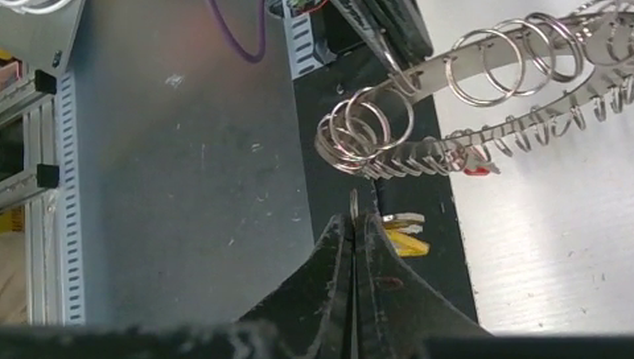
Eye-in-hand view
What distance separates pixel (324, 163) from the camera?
469 mm.
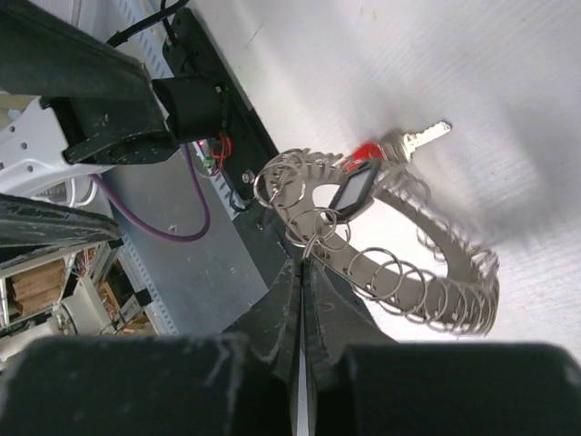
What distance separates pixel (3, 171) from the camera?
325 mm.
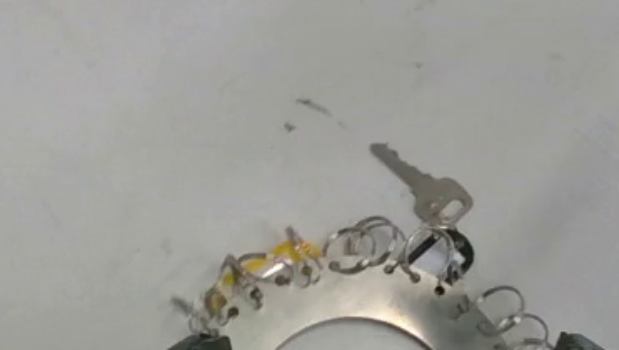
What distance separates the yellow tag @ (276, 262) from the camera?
304 mm.
